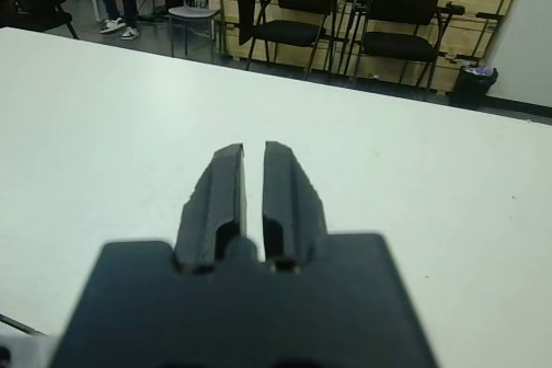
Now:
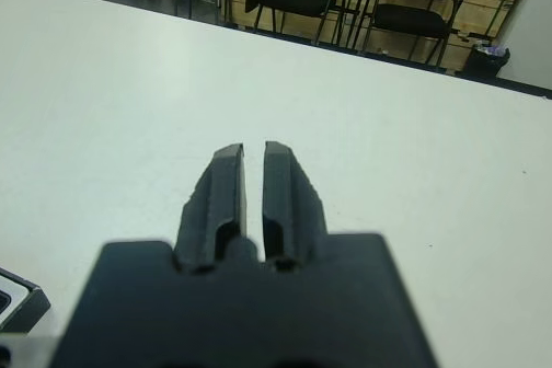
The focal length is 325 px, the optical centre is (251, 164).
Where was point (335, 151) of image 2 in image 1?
[330, 185]
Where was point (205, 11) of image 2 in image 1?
[200, 45]
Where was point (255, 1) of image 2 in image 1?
[248, 34]
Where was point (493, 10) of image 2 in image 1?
[477, 32]
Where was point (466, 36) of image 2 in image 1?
[453, 58]
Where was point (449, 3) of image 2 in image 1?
[434, 28]
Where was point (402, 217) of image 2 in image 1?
[397, 248]
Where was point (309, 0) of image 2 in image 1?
[300, 31]
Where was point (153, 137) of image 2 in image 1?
[155, 179]
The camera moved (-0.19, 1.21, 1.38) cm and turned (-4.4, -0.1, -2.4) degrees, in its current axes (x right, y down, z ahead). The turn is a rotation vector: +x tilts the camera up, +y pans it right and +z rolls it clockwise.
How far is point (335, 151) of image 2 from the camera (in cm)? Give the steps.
In image 1: (330, 185)
Lens distortion: small
Without the rotation = (330, 185) rotated by (4.4, 0.1, 2.4) degrees = (330, 163)
Parallax in y = 163 - 151 = 12 px
Pixels from centre = 163 - 164 = -1 px
Depth = (focal length * move down - pixels from centre * move ahead) / parallax = (325 * 1.21 - (-1) * 1.38) / 12 = (393.25 - (-1.38)) / 12 = 394.63 / 12 = 32.9 cm
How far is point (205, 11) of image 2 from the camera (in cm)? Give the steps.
In image 1: (200, 45)
Lens distortion: small
Without the rotation = (200, 45) rotated by (4.4, 0.1, 2.4) degrees = (205, 14)
Parallax in y = 14 - 11 = 3 px, too small to triangulate
Depth by eye ≈ 293.9 cm
